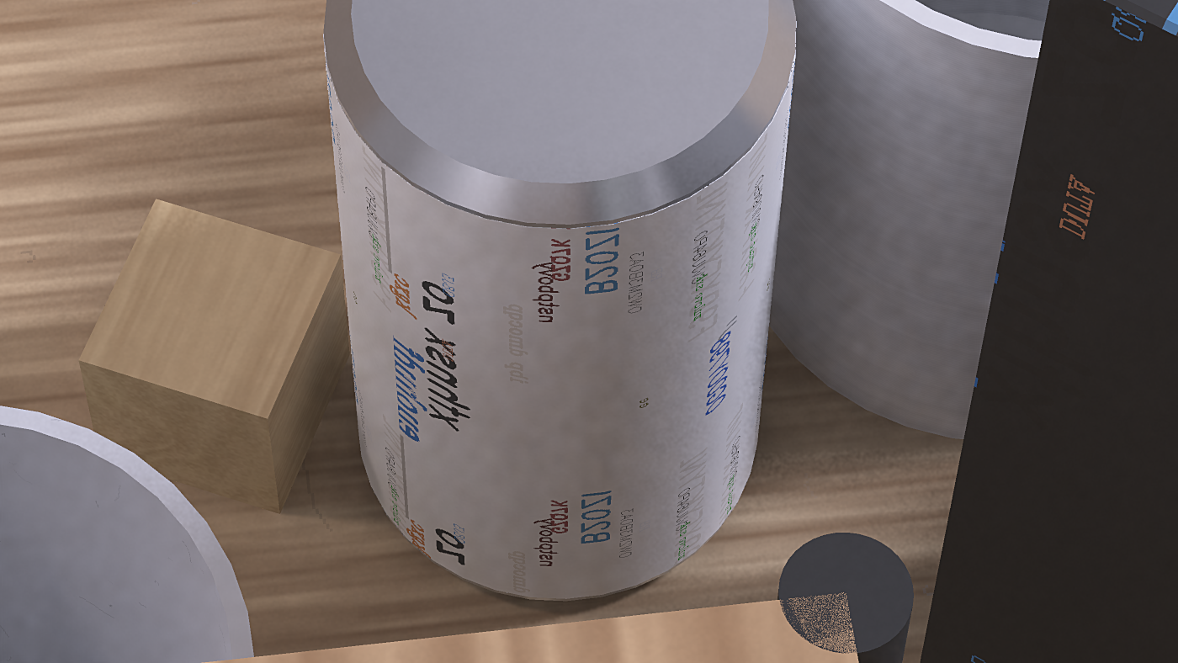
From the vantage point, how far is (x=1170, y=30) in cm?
40.3

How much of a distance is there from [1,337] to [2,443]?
96 mm

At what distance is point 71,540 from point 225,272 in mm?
66

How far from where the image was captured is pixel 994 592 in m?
0.523

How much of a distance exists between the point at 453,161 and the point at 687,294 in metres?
0.045

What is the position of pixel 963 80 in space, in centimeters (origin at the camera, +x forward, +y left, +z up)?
(54.3, -5.4, 3.6)

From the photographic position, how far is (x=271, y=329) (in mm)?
602

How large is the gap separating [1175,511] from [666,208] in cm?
8.3

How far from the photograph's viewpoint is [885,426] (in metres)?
0.631

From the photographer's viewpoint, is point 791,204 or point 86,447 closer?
point 86,447

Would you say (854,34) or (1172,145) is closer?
(1172,145)

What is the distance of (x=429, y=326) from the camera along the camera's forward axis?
0.546 metres

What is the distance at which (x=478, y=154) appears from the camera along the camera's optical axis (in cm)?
51.2

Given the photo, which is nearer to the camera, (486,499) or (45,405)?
(486,499)

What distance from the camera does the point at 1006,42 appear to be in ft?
1.757

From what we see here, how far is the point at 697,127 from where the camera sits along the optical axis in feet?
1.689

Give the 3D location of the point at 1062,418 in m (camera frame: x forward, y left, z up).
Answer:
(0.477, -0.060, -0.011)
